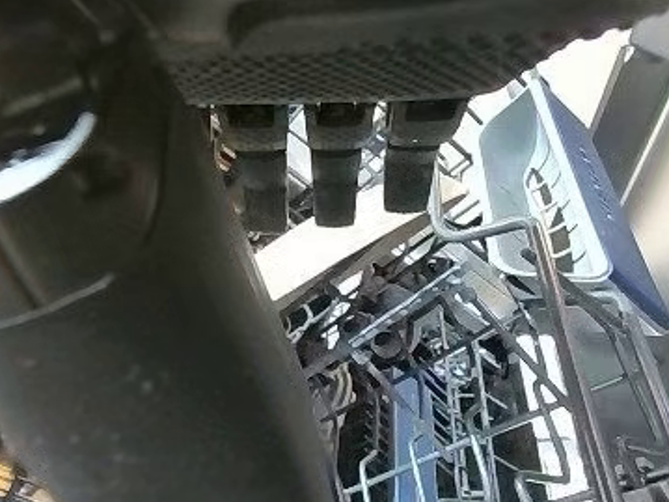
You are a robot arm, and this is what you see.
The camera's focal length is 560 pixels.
Of point (276, 402) and point (647, 200), the one nearer the lens is point (276, 402).
Of point (222, 484) and point (379, 99), the camera is farther from point (379, 99).
A string stretched from point (308, 445) to point (222, 484) would measure 0.6 inches.
As far as I can tell, point (224, 320) is 2.4 inches from the camera.
